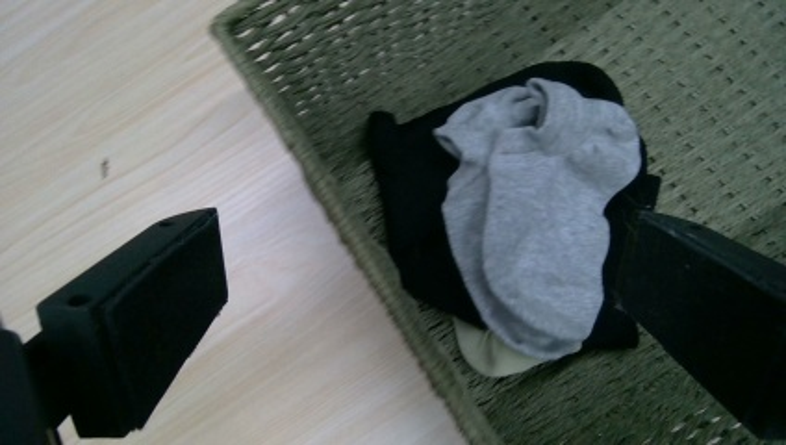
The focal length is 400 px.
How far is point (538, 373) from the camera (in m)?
0.236
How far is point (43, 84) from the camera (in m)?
0.313
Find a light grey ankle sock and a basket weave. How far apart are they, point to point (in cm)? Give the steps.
Light grey ankle sock: pixel (547, 141), depth ~ 21.0 cm
Basket weave: pixel (336, 60), depth ~ 23.1 cm
Offset across the image ~ 12.5 cm
Depth offset = 23.1 - 21.0 = 2.1 cm
Total distance = sqrt(offset across the image**2 + depth offset**2) = sqrt(12.5**2 + 2.1**2) = 12.7 cm
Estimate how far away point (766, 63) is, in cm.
26.2
